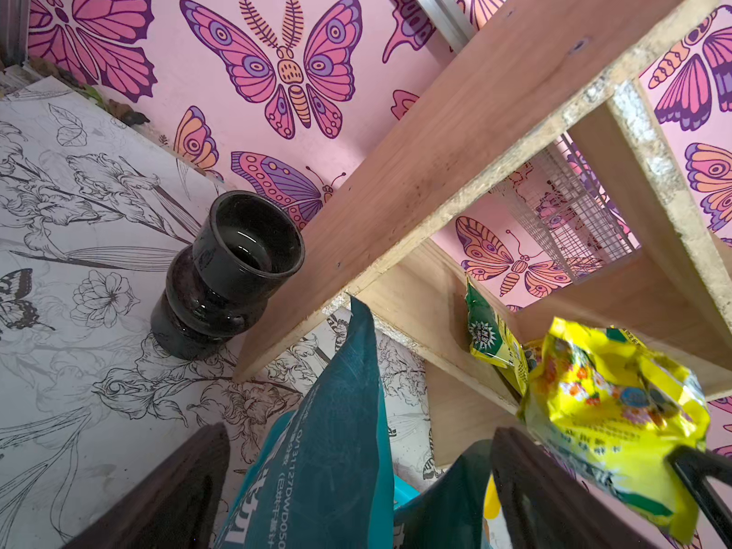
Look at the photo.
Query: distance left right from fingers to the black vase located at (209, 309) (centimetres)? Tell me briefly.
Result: Just about 14.4 cm left.
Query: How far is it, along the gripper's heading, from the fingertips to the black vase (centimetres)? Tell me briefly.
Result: 18.2 cm.
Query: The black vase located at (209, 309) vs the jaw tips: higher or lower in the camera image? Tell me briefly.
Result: The black vase located at (209, 309) is higher in the camera image.
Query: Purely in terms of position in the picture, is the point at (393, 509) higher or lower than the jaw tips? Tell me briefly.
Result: In the picture, the point at (393, 509) appears lower than the jaw tips.
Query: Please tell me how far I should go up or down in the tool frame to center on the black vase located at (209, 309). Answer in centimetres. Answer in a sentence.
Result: Shift 7.6 cm down.
